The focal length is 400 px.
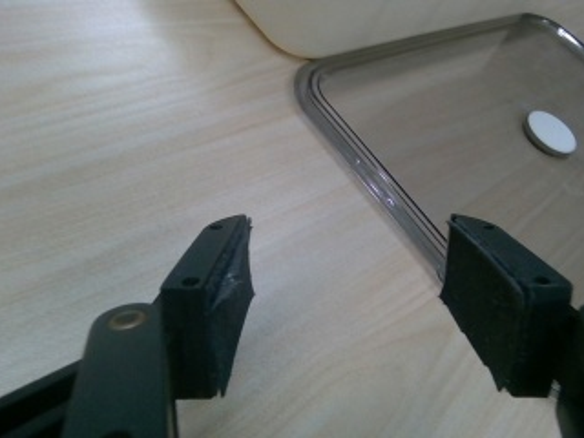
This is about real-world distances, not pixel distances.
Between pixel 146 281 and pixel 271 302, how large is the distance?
44 mm

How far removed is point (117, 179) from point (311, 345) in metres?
0.097

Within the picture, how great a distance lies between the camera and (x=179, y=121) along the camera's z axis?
0.178m

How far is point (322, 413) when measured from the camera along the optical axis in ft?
0.432

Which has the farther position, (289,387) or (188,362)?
(289,387)

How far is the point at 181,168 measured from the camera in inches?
6.53

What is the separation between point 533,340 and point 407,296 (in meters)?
0.096

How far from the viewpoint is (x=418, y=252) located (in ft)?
0.576

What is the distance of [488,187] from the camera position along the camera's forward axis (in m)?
0.212

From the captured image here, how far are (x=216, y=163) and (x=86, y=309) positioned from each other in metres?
0.075

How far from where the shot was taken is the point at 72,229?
142 millimetres

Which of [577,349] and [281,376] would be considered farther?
[281,376]

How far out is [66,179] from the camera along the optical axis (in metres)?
0.150

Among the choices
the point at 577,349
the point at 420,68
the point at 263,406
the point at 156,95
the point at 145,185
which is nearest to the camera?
the point at 577,349

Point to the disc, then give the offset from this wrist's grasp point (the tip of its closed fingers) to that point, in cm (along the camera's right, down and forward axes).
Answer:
(552,132), offset (15.5, -6.4, 13.7)

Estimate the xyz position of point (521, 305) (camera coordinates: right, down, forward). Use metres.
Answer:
(0.040, 0.015, 0.068)

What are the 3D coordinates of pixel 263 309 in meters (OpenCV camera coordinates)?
(-0.010, 0.033, 0.145)

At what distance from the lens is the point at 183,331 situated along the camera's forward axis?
0.072 metres
